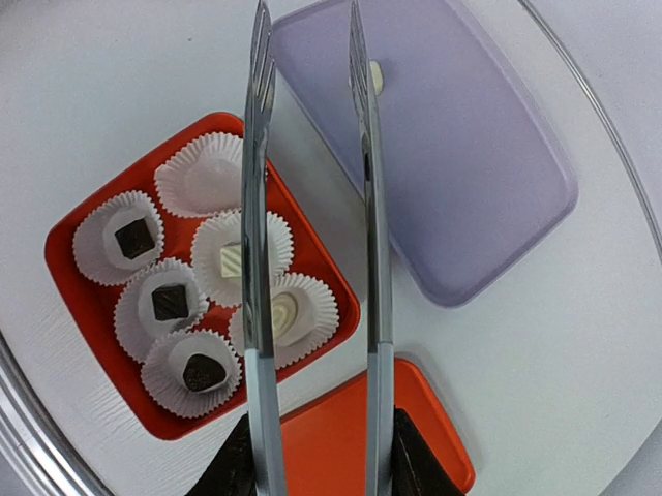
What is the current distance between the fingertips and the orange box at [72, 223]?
24.9 cm, roughly.
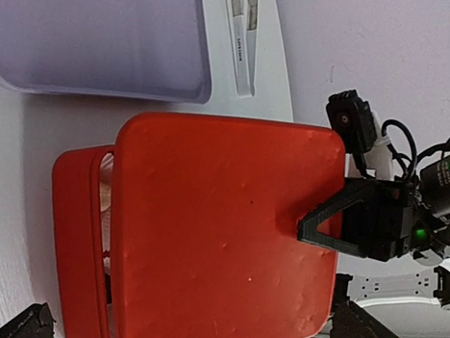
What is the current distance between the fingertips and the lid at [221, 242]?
12.6 cm, roughly.
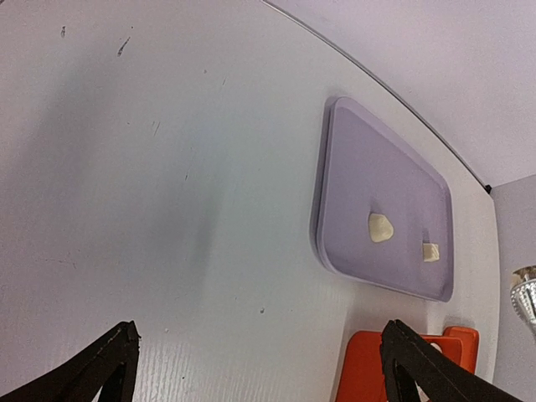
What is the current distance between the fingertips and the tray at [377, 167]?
30.8 cm, roughly.
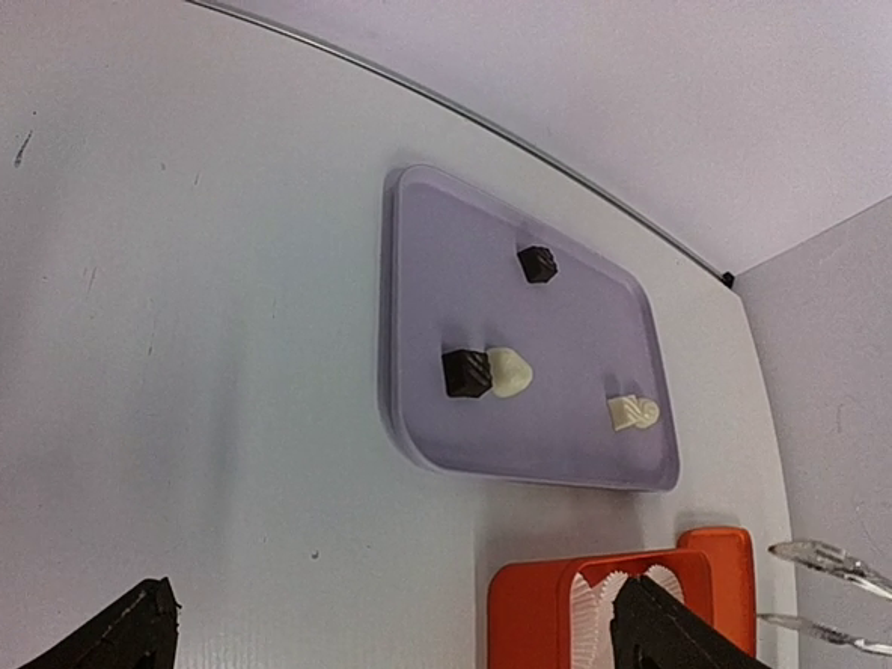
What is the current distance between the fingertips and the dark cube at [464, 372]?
21.6 cm, roughly.
